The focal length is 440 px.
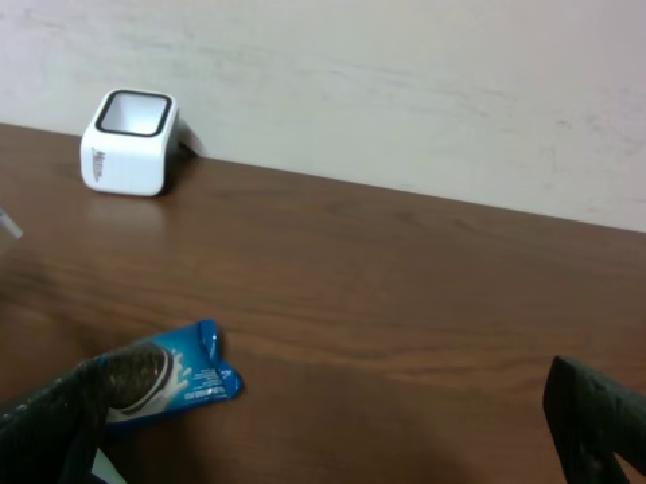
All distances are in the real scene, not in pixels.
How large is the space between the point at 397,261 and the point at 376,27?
0.925ft

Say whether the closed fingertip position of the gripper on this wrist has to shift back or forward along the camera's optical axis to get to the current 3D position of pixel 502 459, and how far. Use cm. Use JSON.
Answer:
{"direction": "forward", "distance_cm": 18.1}

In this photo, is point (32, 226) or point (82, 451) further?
point (32, 226)

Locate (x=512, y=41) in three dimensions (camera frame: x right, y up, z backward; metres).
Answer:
(0.224, 0.239, -0.516)

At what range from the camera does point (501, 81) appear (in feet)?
1.77

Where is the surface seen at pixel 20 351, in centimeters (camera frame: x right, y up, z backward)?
(-20.1, -7.3, -28.7)

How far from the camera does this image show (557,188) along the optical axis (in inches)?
23.80

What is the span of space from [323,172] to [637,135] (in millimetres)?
411

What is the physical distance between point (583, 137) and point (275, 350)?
496 millimetres

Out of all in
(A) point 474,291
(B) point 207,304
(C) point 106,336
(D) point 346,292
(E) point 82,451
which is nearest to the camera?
(E) point 82,451

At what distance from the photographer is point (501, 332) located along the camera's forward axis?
38.3cm

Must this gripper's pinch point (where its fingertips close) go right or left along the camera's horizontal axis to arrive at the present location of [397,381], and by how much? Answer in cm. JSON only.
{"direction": "right", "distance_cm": 5.5}

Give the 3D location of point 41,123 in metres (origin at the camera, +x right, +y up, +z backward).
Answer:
(-0.392, 0.166, -0.598)

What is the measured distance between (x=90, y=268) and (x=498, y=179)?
1.673 feet

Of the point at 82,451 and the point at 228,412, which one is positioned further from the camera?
the point at 228,412

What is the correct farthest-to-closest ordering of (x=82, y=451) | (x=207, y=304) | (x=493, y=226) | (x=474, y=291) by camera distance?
(x=493, y=226) → (x=474, y=291) → (x=207, y=304) → (x=82, y=451)

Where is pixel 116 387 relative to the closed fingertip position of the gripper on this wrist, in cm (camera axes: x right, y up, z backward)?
(-11.4, -4.7, -14.6)

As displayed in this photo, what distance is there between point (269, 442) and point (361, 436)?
0.06 m

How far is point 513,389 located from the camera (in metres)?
0.33

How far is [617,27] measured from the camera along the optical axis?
0.50 m

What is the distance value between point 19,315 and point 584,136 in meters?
0.65

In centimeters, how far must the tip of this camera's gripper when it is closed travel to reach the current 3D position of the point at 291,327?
25.7

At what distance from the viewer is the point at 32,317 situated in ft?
1.03

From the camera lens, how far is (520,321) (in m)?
0.40

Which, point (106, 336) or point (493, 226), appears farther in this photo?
point (493, 226)

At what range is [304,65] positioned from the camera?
54.1cm

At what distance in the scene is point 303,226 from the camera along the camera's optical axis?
0.49 metres
